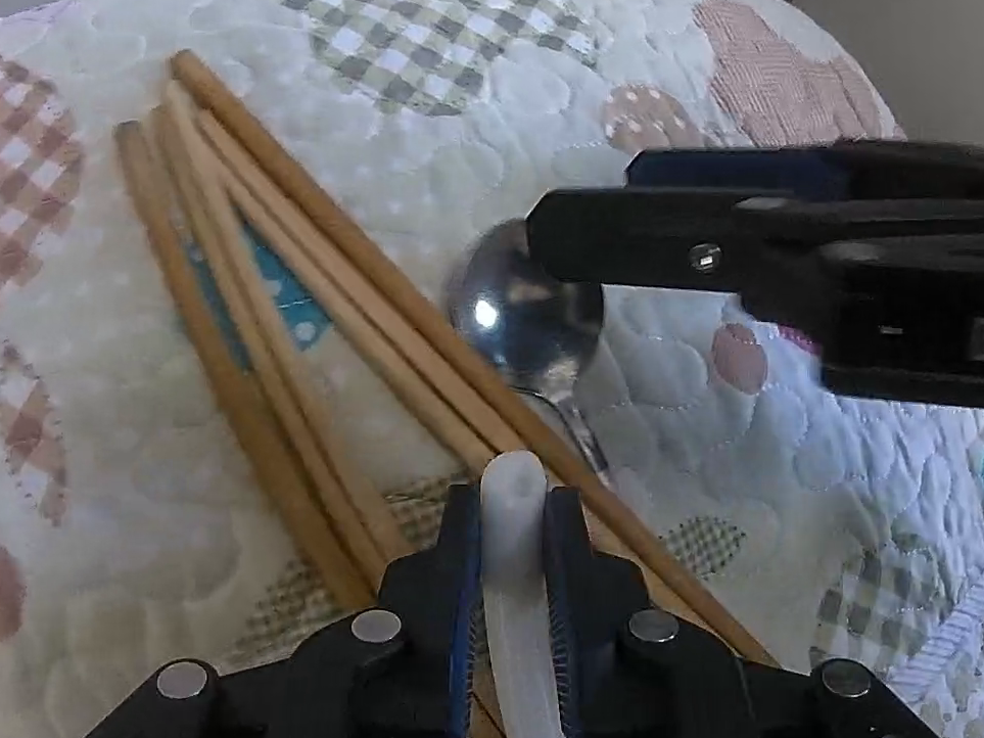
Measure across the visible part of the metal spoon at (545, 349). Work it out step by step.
Real size ≈ 3.0 cm
Endpoints: (510, 385), (603, 292)
Size in pixels = √((603 − 510)² + (385 − 292)²) = 132 px
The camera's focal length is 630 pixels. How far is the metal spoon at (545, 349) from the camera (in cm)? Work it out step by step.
Distance from the camera = focal length × real size ÷ size in pixels = 630 × 3.0 ÷ 132 = 14.3 cm
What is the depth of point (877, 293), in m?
0.067
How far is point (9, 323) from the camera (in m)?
0.117
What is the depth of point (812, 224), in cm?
8.5
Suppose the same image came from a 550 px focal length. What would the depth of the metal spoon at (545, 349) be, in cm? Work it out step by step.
Distance from the camera = focal length × real size ÷ size in pixels = 550 × 3.0 ÷ 132 = 12.5 cm
